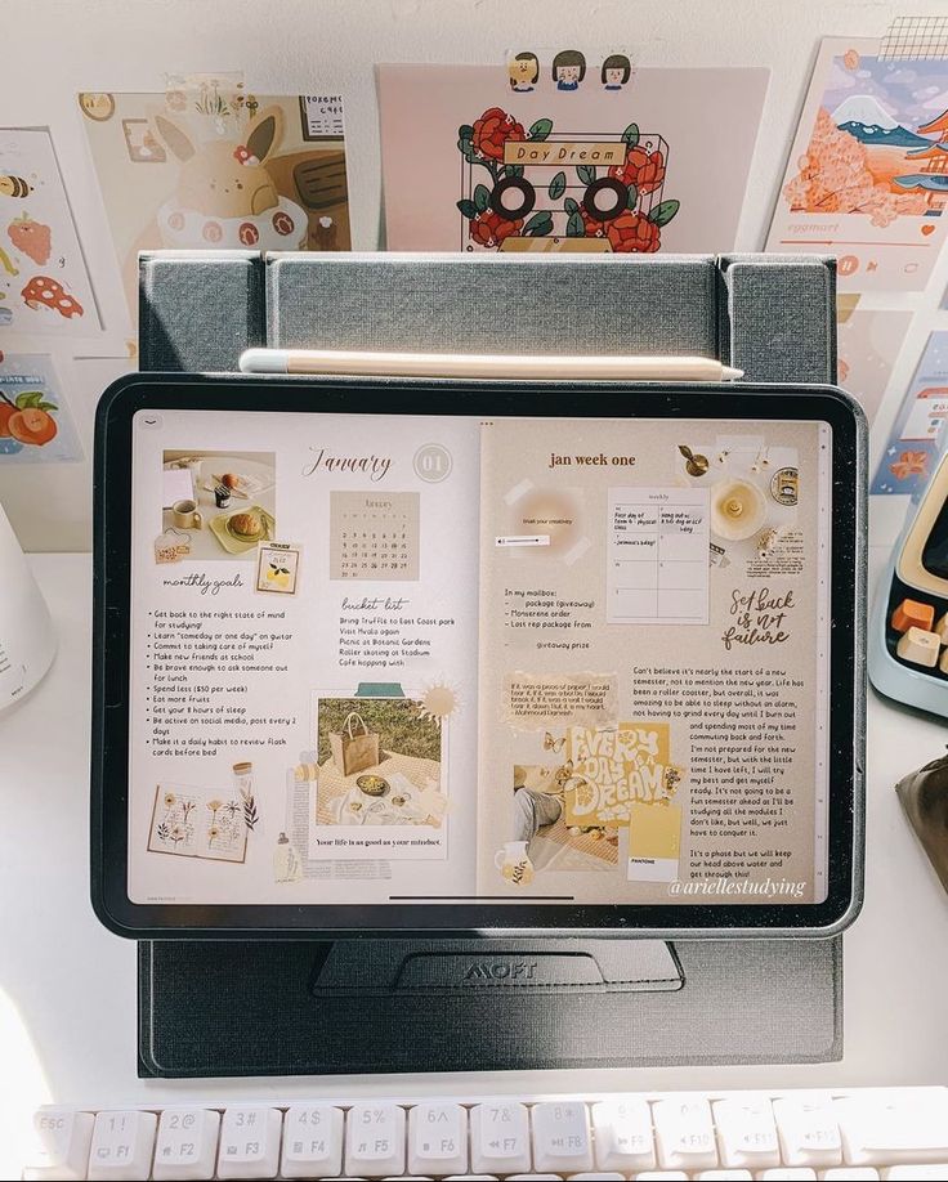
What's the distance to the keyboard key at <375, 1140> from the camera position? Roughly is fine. Roughly 430 millimeters from the viewpoint.
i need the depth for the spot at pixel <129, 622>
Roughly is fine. Looks like 456 millimeters.
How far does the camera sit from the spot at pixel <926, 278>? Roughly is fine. That's 532 millimeters.
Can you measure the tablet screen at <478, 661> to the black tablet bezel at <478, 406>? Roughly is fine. About 82 millimeters.
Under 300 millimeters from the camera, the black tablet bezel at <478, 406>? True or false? false
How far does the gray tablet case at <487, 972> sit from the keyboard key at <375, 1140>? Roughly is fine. Roughly 77 millimeters in a straight line.
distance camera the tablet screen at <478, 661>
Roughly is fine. Depth: 460 millimeters.
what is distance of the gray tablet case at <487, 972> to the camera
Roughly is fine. 490 millimeters or so.
